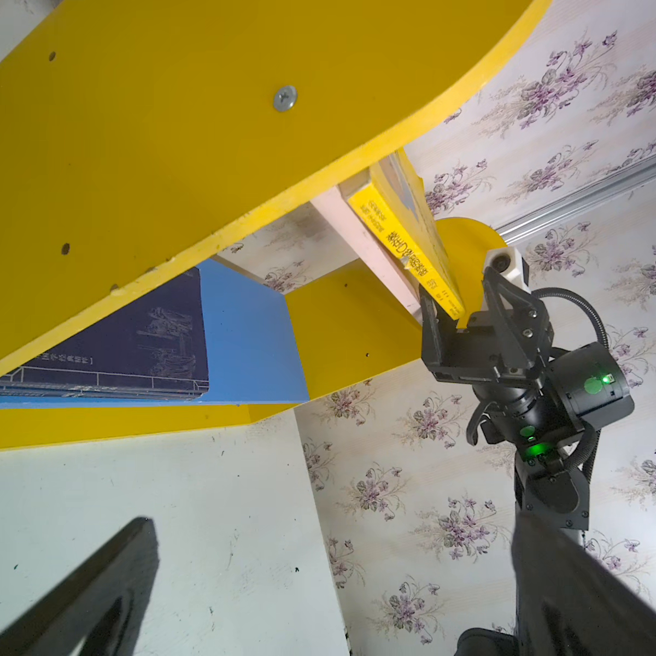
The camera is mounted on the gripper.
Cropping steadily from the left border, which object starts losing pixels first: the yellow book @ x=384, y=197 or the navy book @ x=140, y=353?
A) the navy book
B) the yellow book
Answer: A) the navy book
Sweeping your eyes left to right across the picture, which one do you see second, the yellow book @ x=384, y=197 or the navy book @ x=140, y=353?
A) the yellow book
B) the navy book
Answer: A) the yellow book
